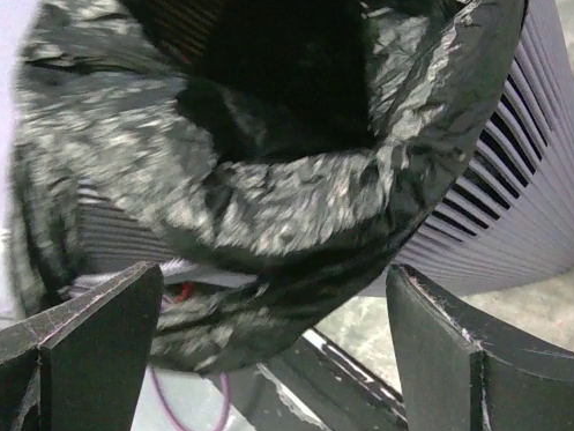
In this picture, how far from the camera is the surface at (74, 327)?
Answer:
9.3 cm.
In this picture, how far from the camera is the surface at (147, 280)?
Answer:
13.6 cm.
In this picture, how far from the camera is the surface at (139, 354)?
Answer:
13.0 cm.
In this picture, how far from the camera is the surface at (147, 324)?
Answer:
13.7 cm.
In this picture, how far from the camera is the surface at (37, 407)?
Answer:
7.9 cm.
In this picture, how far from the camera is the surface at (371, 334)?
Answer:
45.0 cm.
